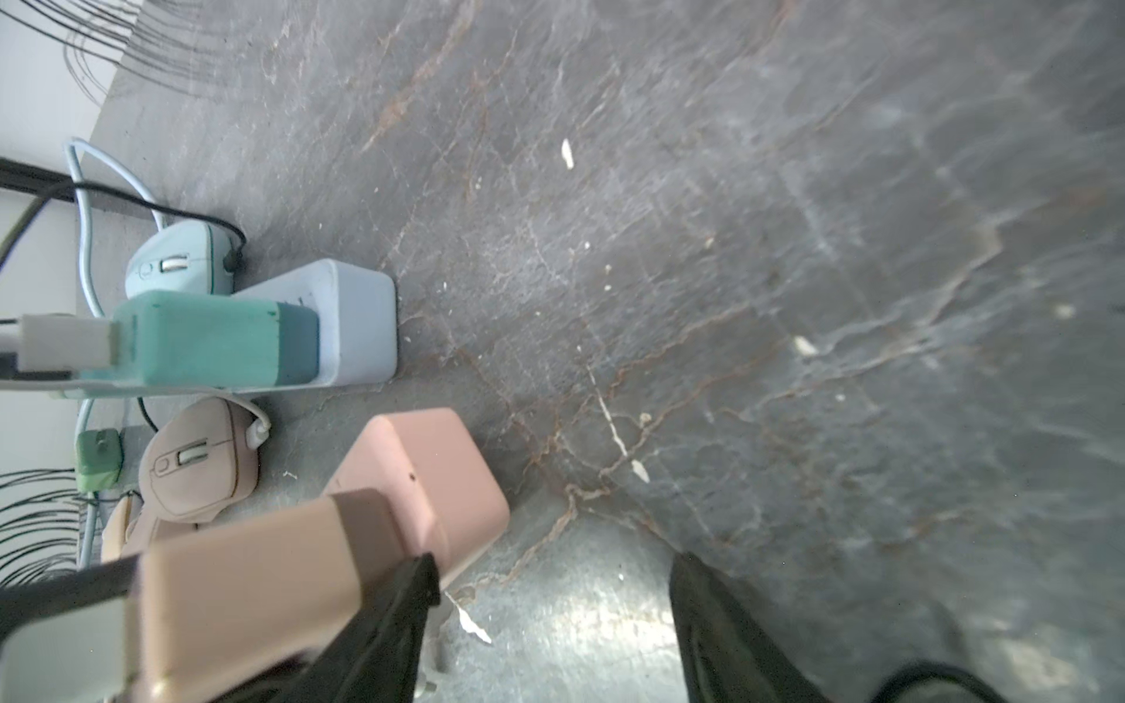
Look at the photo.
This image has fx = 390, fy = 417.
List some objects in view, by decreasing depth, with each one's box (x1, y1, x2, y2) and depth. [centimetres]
- green plug: [75, 429, 123, 493], 38.1 cm
- light blue computer mouse: [125, 220, 237, 299], 23.8 cm
- beige computer mouse: [139, 397, 258, 523], 21.2 cm
- white power strip: [234, 259, 398, 393], 14.6 cm
- teal power adapter: [81, 291, 319, 388], 10.7 cm

